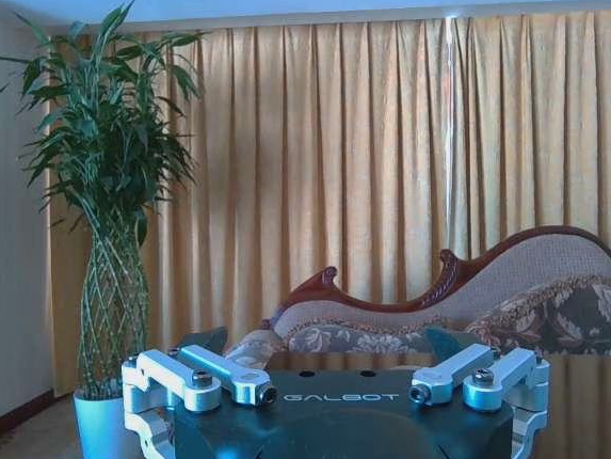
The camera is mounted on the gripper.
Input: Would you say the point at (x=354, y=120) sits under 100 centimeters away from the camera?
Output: no
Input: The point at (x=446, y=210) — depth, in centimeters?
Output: Looks like 252.5 centimeters.
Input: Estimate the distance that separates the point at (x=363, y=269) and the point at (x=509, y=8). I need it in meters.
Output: Estimated: 1.765 meters.
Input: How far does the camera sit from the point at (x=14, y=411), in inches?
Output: 92.3 inches from the camera.
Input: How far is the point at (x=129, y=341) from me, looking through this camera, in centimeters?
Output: The point at (x=129, y=341) sits about 202.3 centimeters away.
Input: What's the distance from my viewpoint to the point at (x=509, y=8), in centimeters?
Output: Somewhere near 247.4 centimeters.
